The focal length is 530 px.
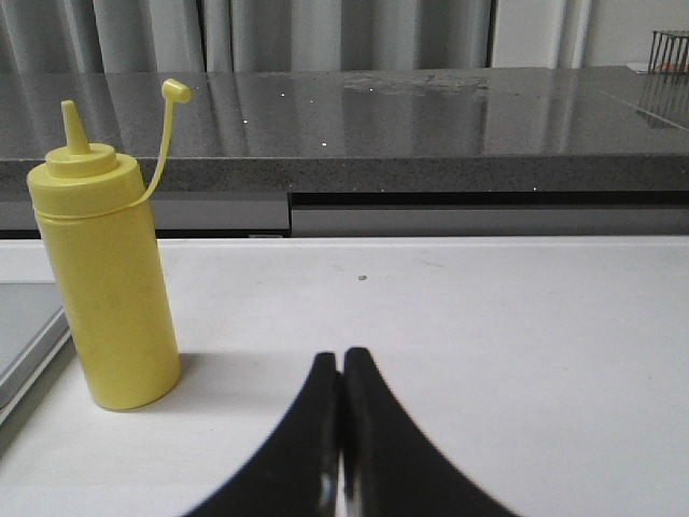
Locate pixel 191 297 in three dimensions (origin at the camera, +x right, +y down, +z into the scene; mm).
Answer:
(-140, 48, 494)

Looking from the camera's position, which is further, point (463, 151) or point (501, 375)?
point (463, 151)

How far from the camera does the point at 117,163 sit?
1.039ft

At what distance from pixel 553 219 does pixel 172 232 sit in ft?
1.415

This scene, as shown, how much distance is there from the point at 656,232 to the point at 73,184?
1.889 feet

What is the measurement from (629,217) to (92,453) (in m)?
0.555

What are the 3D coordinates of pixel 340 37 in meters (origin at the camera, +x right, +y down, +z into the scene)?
(-0.001, -0.428, 1.092)

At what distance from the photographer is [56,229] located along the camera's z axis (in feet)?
0.992

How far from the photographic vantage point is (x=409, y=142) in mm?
597

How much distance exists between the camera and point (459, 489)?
66 mm

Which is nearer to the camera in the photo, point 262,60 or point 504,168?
point 504,168

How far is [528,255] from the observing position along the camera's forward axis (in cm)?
55.0

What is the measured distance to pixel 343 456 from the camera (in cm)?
9.4

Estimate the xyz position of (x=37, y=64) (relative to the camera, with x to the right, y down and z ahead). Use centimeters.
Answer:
(-65.6, -39.2, 115.4)

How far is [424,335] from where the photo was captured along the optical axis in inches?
16.98

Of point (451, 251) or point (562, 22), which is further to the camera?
point (562, 22)

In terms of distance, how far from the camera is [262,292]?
1.636ft

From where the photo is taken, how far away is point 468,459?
319 millimetres

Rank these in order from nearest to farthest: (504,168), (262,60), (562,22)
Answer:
(504,168)
(562,22)
(262,60)

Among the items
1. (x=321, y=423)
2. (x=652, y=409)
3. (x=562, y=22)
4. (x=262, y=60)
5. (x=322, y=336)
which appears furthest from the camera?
(x=262, y=60)

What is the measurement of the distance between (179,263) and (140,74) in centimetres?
70.5

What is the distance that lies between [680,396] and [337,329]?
249 mm

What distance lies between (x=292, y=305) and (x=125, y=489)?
0.679 ft
